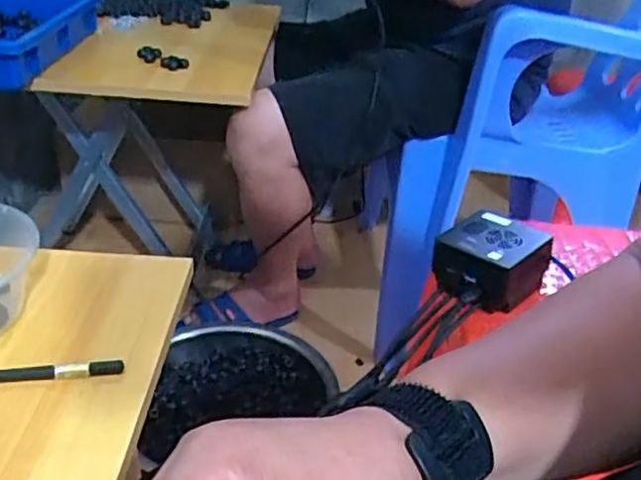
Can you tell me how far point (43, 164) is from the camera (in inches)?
47.32

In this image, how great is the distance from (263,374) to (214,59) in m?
0.467

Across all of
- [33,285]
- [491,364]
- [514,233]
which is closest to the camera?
[491,364]

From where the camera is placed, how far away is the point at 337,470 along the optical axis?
0.214 m

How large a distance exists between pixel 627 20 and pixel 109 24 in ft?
2.789

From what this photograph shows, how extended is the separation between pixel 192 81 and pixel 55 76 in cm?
18.0

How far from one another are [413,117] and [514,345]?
713 mm

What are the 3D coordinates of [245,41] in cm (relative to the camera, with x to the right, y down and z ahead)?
(-11.5, -30.6, 102.0)

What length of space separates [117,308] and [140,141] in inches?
29.66

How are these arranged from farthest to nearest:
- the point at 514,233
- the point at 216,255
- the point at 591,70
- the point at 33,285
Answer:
the point at 216,255 → the point at 591,70 → the point at 514,233 → the point at 33,285

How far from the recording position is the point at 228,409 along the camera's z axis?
0.965m

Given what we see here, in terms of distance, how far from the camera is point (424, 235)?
1060mm

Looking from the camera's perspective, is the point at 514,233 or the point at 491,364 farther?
the point at 514,233

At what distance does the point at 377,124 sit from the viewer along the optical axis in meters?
0.953

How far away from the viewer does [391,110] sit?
94.5 cm

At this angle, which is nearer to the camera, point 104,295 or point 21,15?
point 104,295

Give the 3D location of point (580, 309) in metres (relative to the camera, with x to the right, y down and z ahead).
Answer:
(0.123, 0.033, 0.312)

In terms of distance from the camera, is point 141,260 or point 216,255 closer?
point 141,260

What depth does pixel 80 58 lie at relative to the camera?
0.850 m

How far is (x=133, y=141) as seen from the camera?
1180 mm

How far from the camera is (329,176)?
3.270ft

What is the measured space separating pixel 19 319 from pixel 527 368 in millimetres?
336

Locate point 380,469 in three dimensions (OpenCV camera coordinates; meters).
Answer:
(0.020, 0.076, 0.220)
